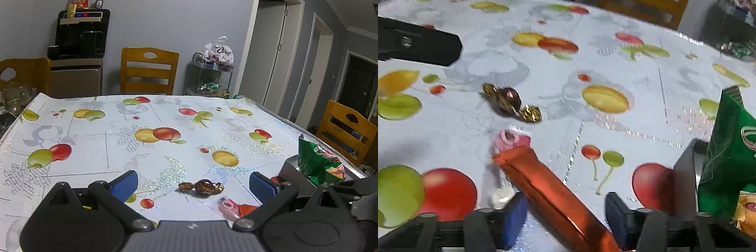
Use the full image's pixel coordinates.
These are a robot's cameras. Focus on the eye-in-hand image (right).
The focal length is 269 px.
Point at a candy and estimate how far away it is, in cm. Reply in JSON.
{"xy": [513, 101], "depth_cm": 23.8}
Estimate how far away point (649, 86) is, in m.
0.34
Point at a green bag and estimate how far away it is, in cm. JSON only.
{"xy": [752, 161], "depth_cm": 13.0}
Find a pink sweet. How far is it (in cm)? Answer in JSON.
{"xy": [511, 139], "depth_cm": 22.0}
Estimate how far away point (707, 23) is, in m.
1.21
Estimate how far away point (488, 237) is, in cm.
7.7
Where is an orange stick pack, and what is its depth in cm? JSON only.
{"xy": [558, 200], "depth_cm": 17.0}
